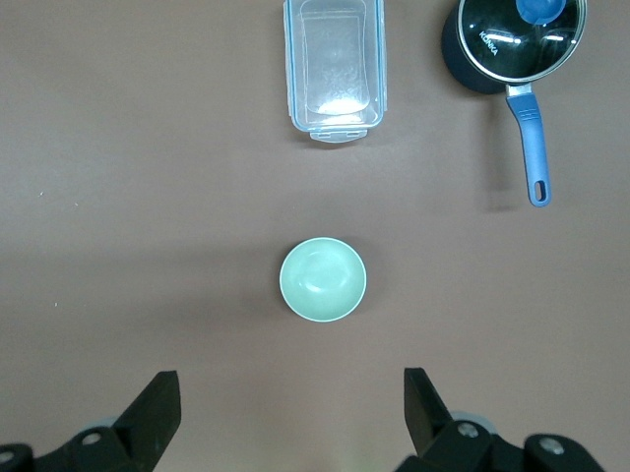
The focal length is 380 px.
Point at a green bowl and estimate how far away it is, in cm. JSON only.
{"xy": [322, 272], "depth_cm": 62.5}
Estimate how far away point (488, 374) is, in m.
0.647
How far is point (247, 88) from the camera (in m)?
0.591
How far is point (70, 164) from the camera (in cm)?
61.0
